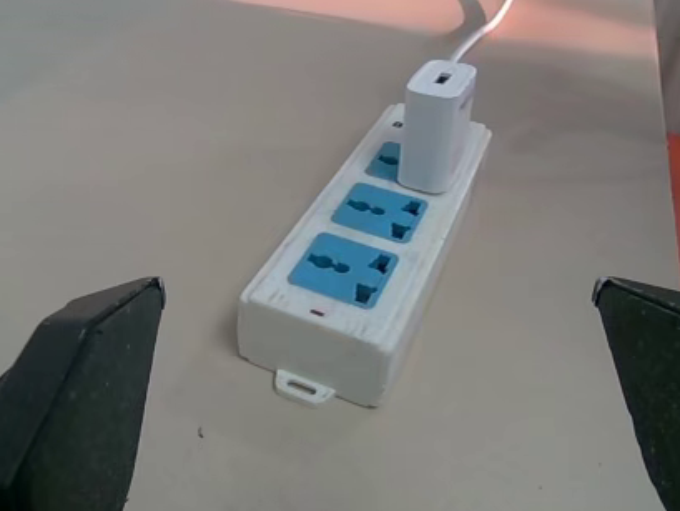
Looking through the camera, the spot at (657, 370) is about 8.6 cm away.
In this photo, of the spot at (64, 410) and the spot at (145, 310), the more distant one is the spot at (145, 310).
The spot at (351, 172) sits 30.1 cm from the camera.
